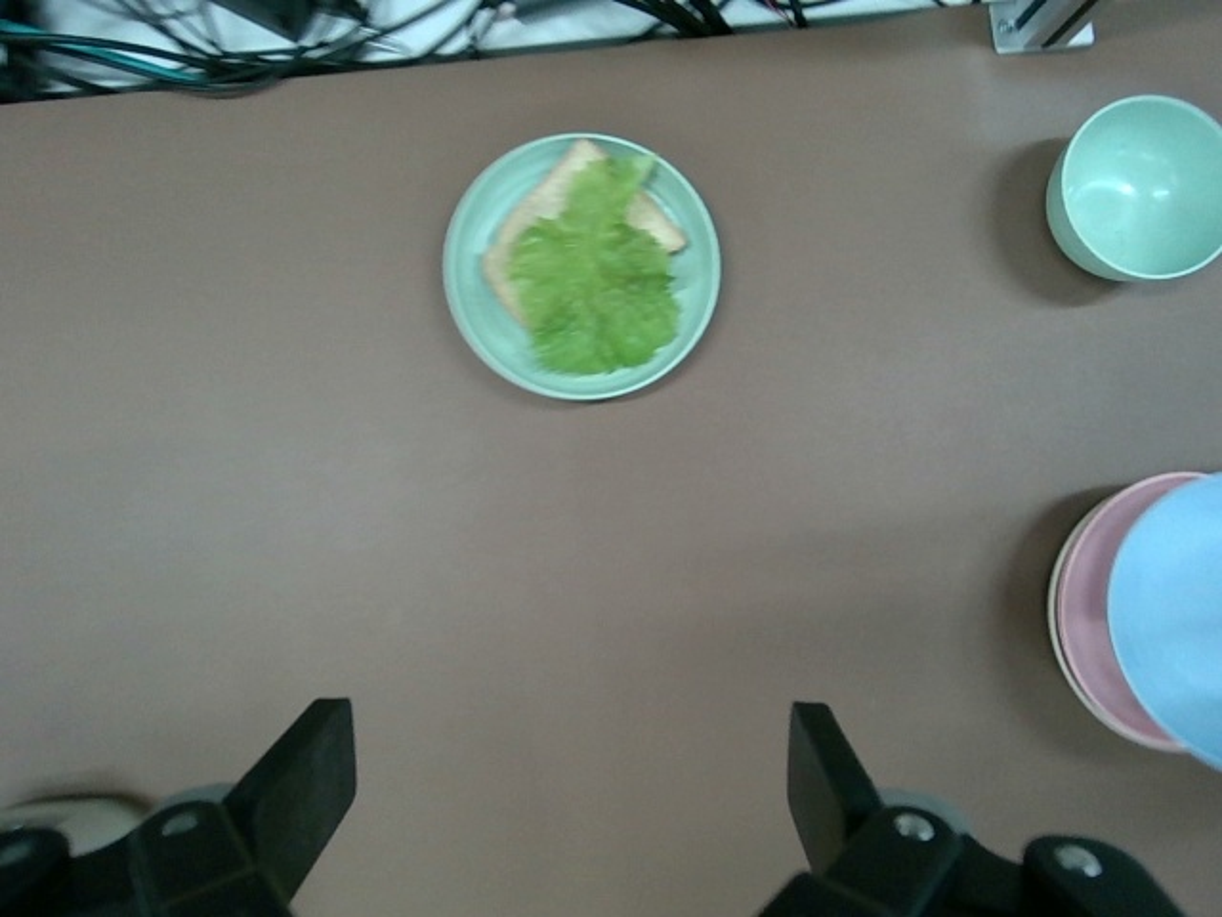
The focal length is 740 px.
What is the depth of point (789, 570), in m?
0.559
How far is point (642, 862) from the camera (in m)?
0.542
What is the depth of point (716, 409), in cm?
56.5
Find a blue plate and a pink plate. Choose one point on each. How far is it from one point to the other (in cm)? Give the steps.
Blue plate: pixel (1165, 591), depth ≈ 51.6 cm
Pink plate: pixel (1083, 572), depth ≈ 53.0 cm
Gap across the image ≈ 5.0 cm
Depth gap = 53.0 − 51.6 = 1.4 cm
Straight-line distance = √(gap across the image² + depth gap²) = √(5.0² + 1.4²) = 5.2 cm
